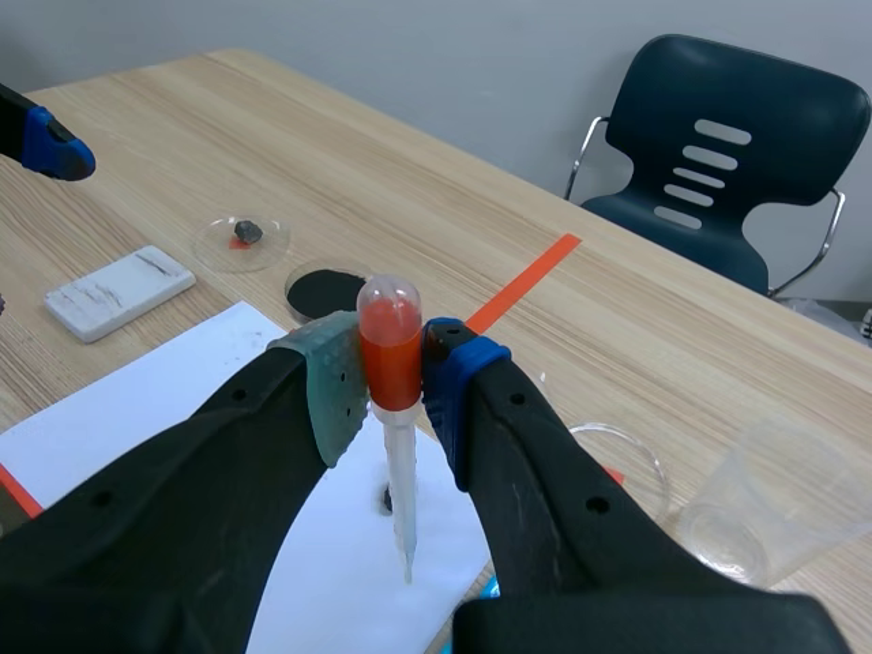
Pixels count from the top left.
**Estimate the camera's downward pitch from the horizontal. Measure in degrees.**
45°.

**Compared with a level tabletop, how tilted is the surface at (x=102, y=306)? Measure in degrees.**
1°.

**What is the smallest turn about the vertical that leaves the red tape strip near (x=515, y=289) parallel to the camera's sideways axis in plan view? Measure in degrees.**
52°.

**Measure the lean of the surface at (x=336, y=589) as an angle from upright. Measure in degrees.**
89°.

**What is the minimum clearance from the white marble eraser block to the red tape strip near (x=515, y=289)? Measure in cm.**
25cm.

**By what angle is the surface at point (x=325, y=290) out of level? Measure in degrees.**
2°.

